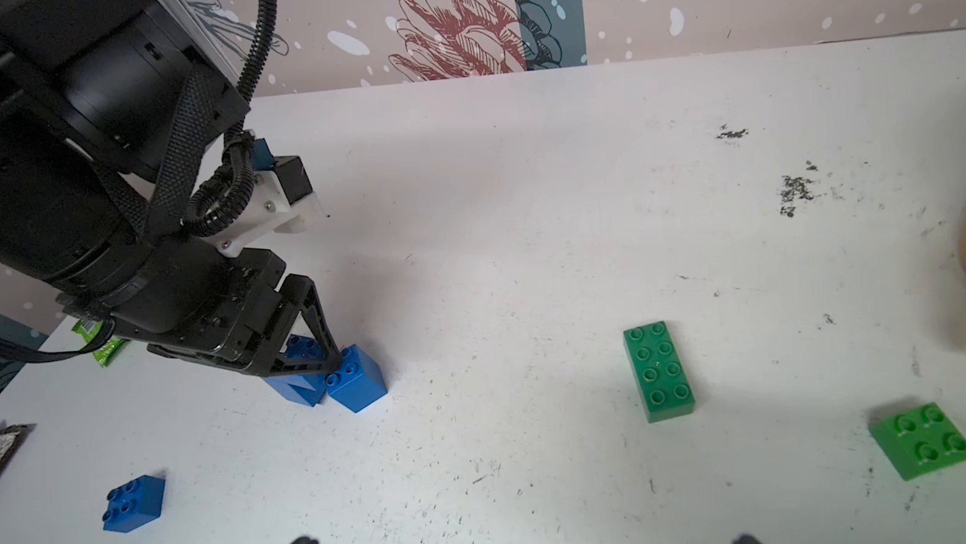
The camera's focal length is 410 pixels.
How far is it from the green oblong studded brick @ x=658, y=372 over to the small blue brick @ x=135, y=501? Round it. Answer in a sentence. A string stretched from the green oblong studded brick @ x=658, y=372 to the small blue brick @ x=135, y=501 would measure 43 cm.
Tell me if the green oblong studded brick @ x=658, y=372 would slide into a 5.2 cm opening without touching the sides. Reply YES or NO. YES
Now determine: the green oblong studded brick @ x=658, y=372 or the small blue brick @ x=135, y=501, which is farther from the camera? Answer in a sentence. In this photo, of the green oblong studded brick @ x=658, y=372 and the small blue brick @ x=135, y=501, the more distant one is the small blue brick.
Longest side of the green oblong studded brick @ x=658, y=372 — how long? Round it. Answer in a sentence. The object referred to as the green oblong studded brick @ x=658, y=372 is roughly 6 cm long.
